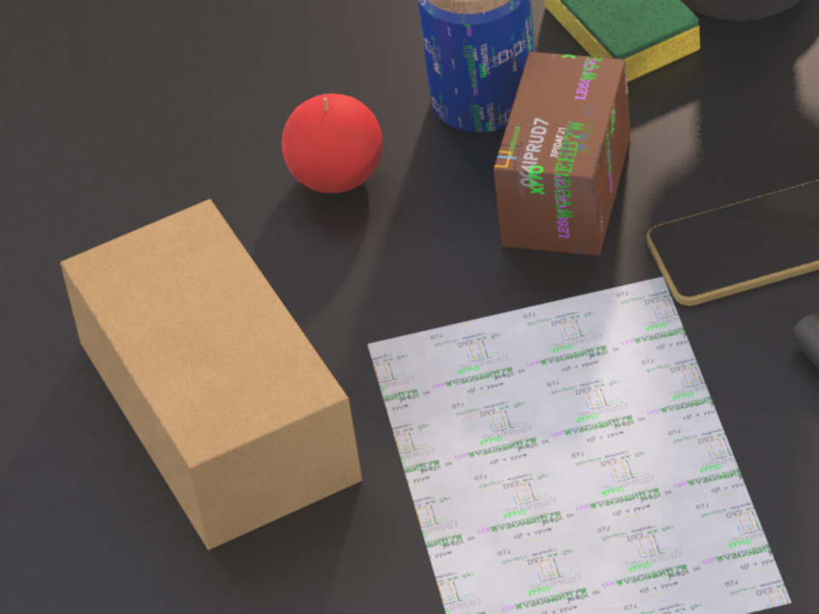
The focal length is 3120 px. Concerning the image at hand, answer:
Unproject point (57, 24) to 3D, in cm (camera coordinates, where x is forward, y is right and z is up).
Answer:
(240.3, -27.1, 21.8)

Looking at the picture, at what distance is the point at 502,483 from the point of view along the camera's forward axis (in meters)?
2.042

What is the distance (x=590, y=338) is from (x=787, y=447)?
164mm

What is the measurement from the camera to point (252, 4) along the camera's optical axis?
7.862 ft

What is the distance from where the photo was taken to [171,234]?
2.113m

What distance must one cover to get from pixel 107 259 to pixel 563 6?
434 millimetres

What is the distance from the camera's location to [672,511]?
6.599ft

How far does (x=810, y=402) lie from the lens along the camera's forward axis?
206.4 centimetres

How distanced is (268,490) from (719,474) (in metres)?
0.293

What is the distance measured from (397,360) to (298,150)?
182 millimetres

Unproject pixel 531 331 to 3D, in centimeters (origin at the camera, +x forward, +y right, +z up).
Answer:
(213.2, 8.4, -1.7)

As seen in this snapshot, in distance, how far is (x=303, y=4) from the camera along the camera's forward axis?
239.0 cm

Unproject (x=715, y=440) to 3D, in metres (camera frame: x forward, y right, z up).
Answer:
(2.049, 0.201, -0.088)

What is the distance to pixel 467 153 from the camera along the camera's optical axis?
2.260 meters

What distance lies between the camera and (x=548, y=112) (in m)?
2.168

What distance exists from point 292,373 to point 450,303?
0.184m

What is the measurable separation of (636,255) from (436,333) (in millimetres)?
154

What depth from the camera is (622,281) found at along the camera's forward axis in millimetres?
2156
